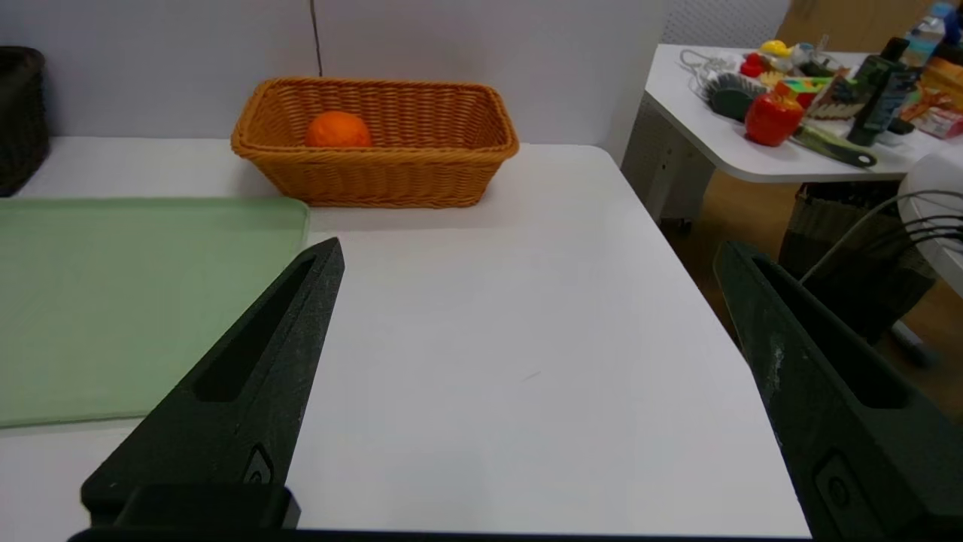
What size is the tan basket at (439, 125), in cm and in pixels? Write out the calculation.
Physical span: about 28.5 cm
Edges: (232, 140), (517, 145)
Span in the image = sqrt((517 - 232)^2 + (145 - 140)^2) = 285 px
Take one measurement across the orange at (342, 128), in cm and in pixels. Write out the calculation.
Physical span: about 6.2 cm
Edges: (308, 128), (367, 128)
Span in the image = 367 - 308 = 59 px
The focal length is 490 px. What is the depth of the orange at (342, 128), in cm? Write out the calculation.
Distance from the camera = focal length * physical span / span in the image = 490 * 6.2 / 59 = 51.5 cm
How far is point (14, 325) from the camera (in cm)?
38.7
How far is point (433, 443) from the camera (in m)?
0.346
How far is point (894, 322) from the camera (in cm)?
140.2
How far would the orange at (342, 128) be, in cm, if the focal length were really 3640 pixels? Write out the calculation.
Distance from the camera = focal length * physical span / span in the image = 3640 * 6.2 / 59 = 382.5 cm
